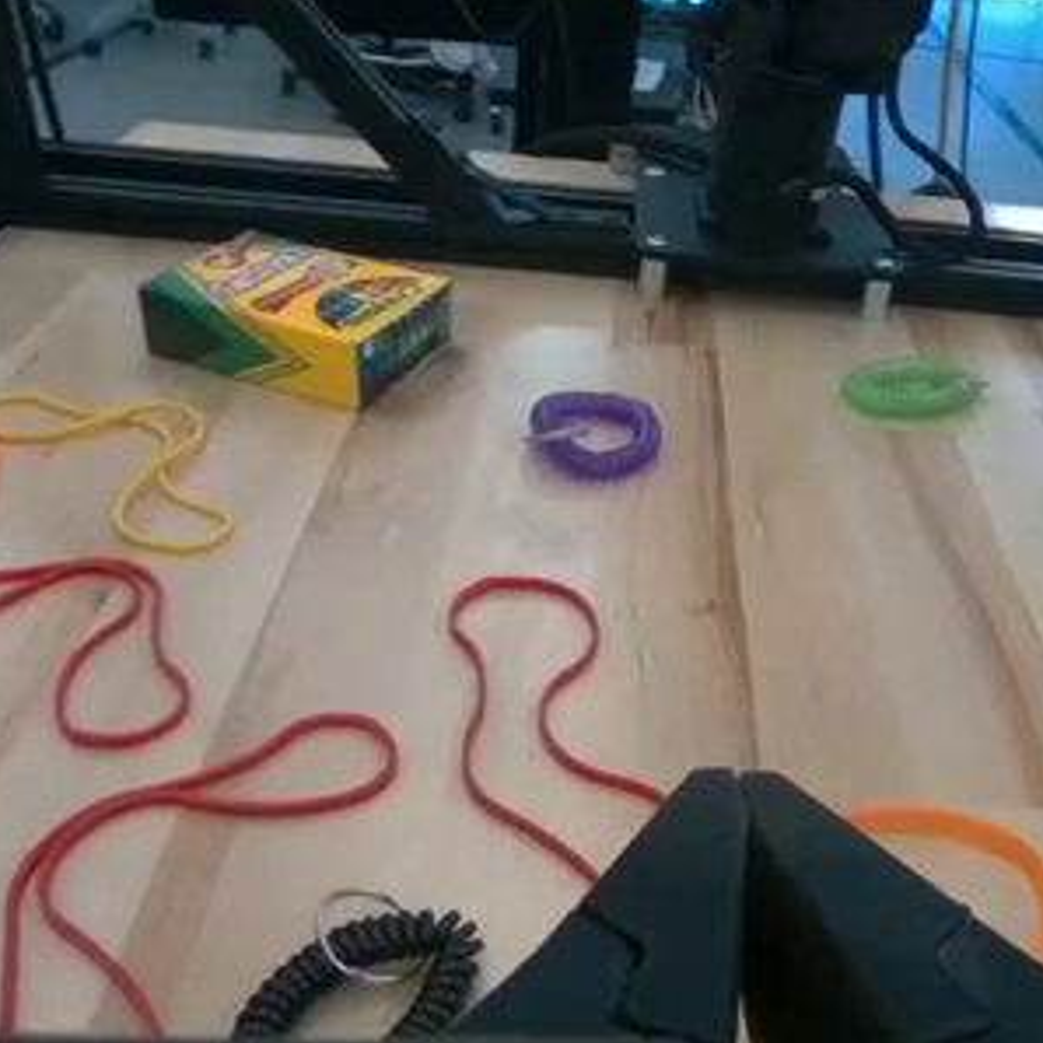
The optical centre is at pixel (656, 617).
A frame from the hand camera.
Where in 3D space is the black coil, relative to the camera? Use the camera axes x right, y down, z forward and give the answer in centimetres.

(-5.3, 6.5, 23.2)

